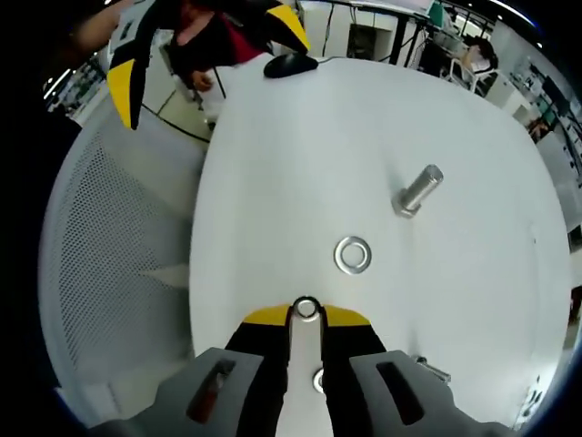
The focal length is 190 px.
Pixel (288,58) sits 26.2cm from the camera.
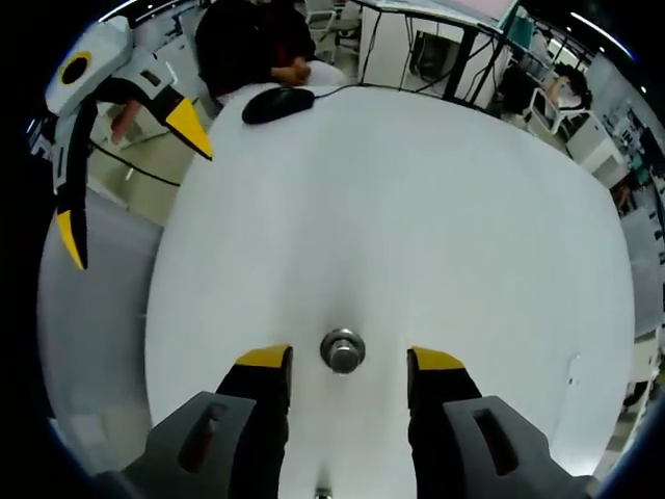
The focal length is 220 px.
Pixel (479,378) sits 16.1cm from the camera.
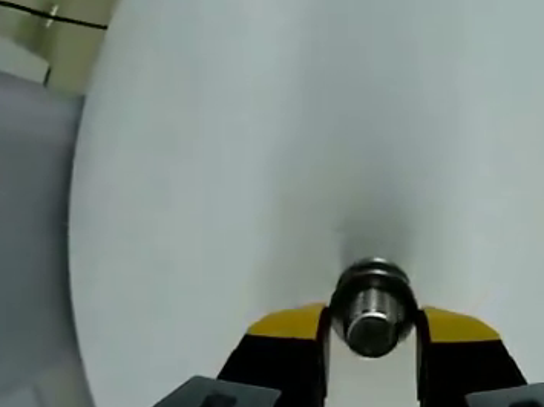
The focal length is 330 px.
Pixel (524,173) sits 13.2cm from the camera.
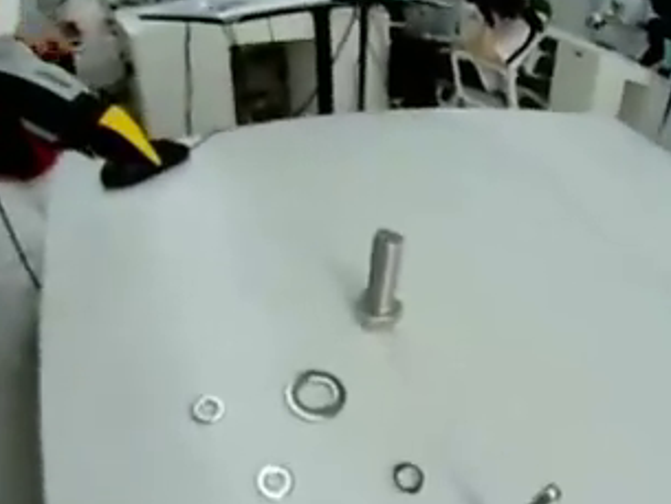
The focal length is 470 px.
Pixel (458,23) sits 228.4cm from the camera.
